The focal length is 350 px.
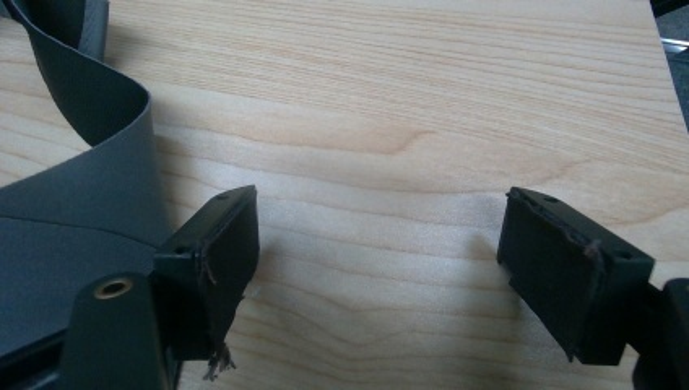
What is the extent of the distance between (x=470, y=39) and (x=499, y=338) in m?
0.12

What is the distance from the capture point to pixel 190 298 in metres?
0.06

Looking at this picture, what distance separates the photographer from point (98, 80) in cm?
11.7

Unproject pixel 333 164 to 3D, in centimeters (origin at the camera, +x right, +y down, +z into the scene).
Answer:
(-0.4, -1.0, 12.5)

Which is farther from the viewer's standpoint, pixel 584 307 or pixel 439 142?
pixel 439 142

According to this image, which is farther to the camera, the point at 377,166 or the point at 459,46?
the point at 459,46

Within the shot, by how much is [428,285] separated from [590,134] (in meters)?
0.09

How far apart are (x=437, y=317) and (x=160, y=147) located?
0.11 meters

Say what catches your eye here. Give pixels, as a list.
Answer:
- visor (72, 213)

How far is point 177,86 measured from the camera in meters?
0.14

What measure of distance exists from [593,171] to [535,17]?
0.269 feet

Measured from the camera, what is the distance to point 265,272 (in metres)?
0.11

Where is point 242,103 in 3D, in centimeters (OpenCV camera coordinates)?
(-3.9, -3.6, 13.7)

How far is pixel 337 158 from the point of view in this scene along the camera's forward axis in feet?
0.41

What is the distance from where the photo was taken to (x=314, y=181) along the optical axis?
12.2cm

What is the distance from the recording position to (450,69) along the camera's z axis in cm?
14.5

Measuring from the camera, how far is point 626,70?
0.14 m

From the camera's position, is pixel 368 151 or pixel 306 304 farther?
pixel 368 151
